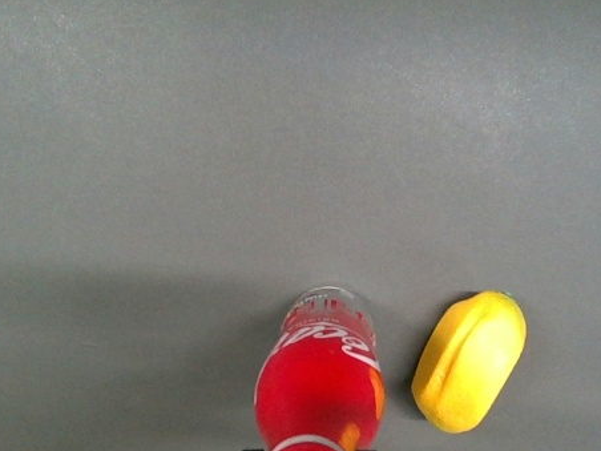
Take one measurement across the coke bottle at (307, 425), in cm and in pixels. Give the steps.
True span ≈ 4.1 cm
Edges: (258, 425), (378, 425)
Span in the image = 378 - 258 = 120 px
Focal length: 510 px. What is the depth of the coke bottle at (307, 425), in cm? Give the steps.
Depth = focal length · true span / span in the image = 510 · 4.1 / 120 = 17.4 cm
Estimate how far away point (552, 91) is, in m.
0.274
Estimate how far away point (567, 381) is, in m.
0.311
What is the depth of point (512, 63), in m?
0.271
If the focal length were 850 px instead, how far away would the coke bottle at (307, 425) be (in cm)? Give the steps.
Depth = focal length · true span / span in the image = 850 · 4.1 / 120 = 29.0 cm
